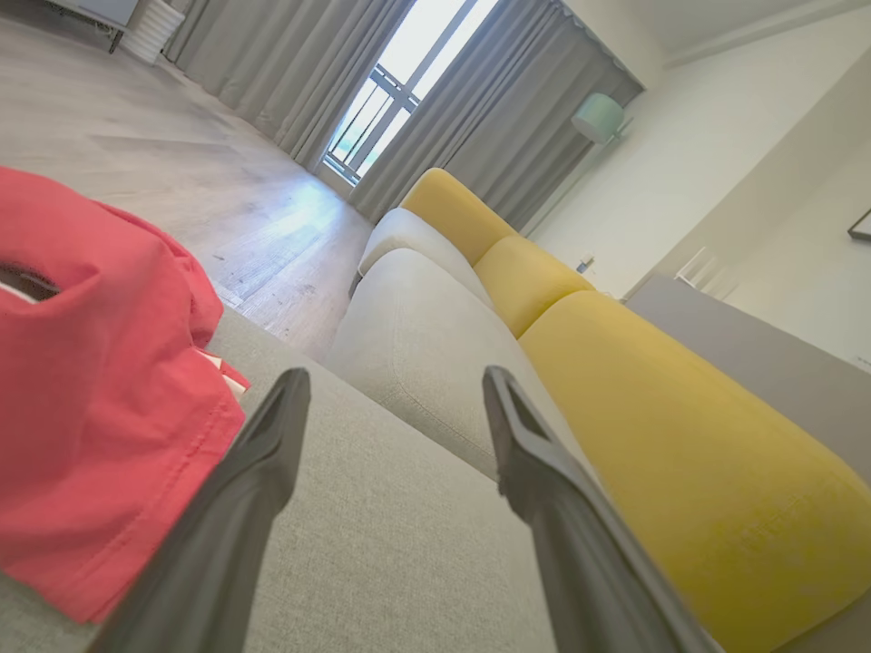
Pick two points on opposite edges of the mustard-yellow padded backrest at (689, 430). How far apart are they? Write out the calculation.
Actual size ≈ 107.7 cm
Endpoints: (584, 292), (831, 616)
Size in the image = √((831 − 584)² + (616 − 292)²) = 407 px
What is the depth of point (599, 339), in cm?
131.5
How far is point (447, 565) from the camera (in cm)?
31.1
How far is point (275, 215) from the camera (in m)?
2.034
